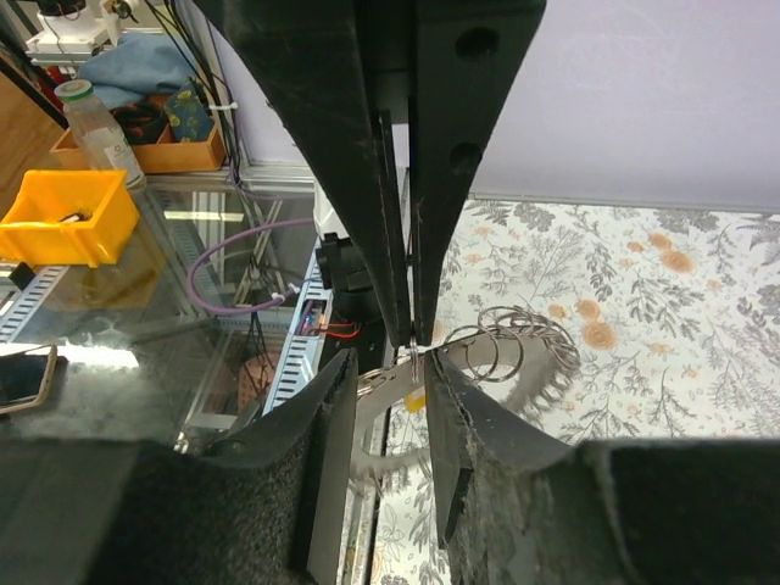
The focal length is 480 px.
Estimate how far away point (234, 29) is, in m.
0.078
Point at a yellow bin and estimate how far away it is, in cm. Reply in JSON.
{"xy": [37, 238], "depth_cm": 61.0}
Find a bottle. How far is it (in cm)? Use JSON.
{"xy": [99, 134], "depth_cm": 67.9}
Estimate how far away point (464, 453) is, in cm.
7.4
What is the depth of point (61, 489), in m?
0.032
